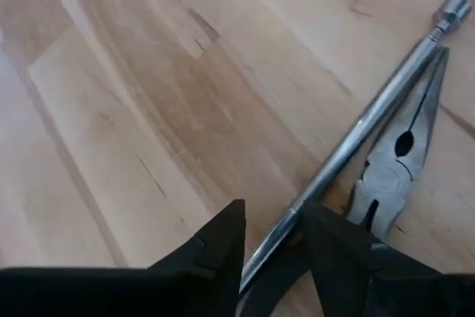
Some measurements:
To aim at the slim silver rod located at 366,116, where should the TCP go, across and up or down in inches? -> right 1.5, up 1.2
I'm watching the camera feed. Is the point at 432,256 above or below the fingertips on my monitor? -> below
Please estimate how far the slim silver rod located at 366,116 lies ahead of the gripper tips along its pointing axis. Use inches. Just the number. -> 0.7
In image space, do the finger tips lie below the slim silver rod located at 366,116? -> yes
